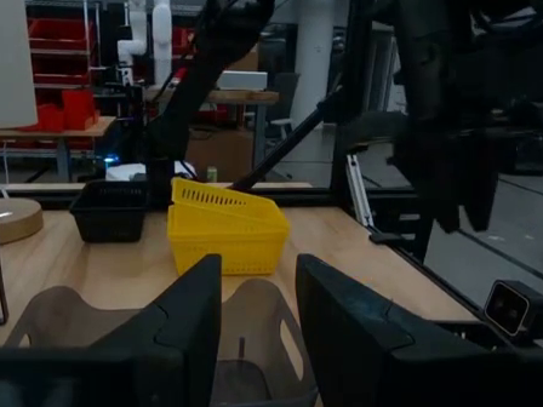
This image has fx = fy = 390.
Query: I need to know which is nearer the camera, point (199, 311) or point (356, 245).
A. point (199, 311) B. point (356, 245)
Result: A
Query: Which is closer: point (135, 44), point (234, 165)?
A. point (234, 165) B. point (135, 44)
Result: B
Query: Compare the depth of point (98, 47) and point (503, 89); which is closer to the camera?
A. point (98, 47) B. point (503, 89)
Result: B
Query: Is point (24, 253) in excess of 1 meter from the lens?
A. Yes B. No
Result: B
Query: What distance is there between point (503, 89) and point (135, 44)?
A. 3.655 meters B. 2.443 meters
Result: B
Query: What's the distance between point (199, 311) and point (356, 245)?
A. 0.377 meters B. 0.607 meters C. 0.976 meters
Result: B
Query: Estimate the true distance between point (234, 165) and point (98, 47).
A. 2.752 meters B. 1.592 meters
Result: A
